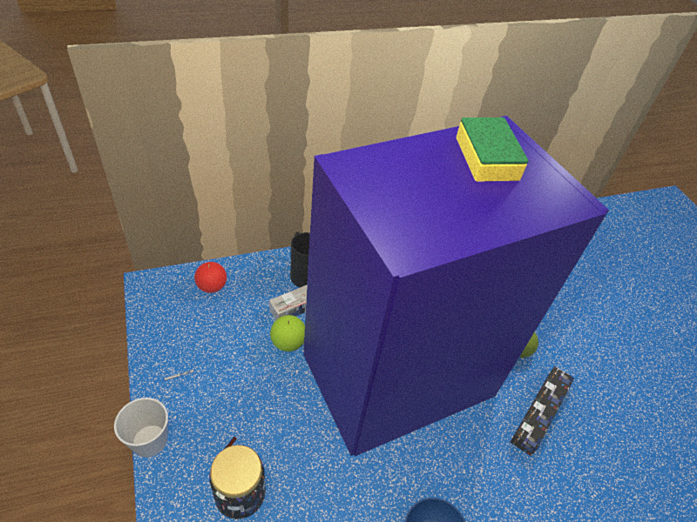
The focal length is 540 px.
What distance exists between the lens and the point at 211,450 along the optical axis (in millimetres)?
979

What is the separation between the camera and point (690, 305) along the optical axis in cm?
132.2

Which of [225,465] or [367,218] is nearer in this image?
[367,218]

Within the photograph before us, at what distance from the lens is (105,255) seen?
2.110 meters

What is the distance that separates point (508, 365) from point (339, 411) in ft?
1.062

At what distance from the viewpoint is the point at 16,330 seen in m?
1.853

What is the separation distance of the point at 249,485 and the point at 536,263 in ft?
1.783

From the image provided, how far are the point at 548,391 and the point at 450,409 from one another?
21.0 cm

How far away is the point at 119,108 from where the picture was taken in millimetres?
1182

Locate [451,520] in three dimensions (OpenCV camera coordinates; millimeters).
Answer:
(176, 443, 921)

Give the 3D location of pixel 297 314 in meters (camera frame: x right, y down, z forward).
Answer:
(-0.112, 0.118, 1.190)

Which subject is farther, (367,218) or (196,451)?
(196,451)

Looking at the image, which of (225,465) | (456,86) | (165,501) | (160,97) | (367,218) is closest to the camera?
(367,218)

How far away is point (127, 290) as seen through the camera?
1.200m

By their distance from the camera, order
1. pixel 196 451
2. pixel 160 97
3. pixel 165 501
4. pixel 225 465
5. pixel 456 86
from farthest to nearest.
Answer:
1. pixel 456 86
2. pixel 160 97
3. pixel 196 451
4. pixel 165 501
5. pixel 225 465

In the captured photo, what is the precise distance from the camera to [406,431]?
101.8 centimetres

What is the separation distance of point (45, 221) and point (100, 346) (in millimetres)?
696

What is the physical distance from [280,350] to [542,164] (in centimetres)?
62.0

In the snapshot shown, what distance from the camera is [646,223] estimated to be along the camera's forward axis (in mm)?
1516

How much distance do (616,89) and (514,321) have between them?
42.84 inches

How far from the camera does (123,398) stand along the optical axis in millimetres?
1725

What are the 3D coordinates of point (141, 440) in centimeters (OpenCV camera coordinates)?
(-37.3, 32.5, 97.5)
